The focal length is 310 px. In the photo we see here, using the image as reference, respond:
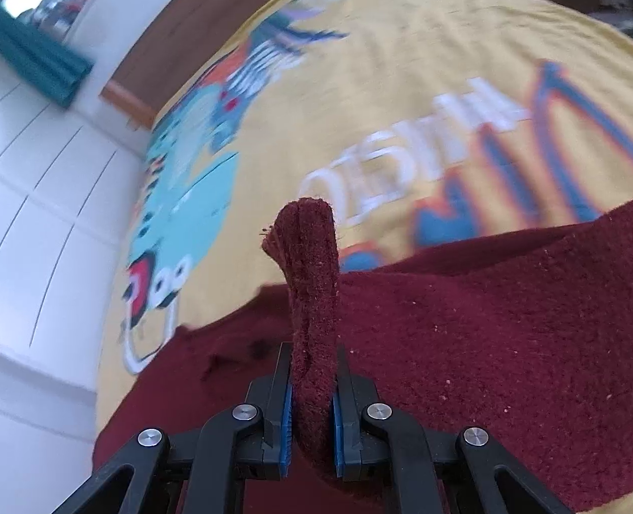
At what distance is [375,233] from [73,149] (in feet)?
5.959

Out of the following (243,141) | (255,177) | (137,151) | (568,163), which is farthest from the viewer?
(137,151)

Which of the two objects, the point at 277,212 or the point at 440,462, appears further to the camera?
the point at 277,212

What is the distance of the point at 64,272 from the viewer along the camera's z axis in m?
1.039

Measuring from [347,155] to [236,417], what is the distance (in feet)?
1.181

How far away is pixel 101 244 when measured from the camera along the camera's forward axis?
1.271m

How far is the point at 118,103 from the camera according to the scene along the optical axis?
1.326 metres

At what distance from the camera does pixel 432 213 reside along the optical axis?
10.36 inches

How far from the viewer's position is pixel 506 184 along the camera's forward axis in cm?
22.7

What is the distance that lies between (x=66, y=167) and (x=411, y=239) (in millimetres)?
1749

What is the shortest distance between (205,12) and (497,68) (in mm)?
1395

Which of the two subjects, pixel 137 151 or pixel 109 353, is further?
pixel 137 151

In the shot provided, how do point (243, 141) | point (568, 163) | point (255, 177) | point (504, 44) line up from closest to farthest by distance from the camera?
point (568, 163)
point (504, 44)
point (255, 177)
point (243, 141)

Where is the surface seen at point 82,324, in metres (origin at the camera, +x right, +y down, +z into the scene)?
(-1.001, 0.278, 1.032)

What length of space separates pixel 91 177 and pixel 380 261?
1726 millimetres

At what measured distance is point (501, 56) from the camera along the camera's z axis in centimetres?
29.6

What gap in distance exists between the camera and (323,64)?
592 millimetres

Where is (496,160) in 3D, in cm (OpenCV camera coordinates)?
(16.6, -9.0, 24.3)

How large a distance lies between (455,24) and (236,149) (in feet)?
1.688

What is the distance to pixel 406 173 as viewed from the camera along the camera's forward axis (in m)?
0.306

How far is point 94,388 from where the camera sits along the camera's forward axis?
948 millimetres

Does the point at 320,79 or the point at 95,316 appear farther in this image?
the point at 95,316

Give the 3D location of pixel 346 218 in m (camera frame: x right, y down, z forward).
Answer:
(0.032, -0.041, 0.331)
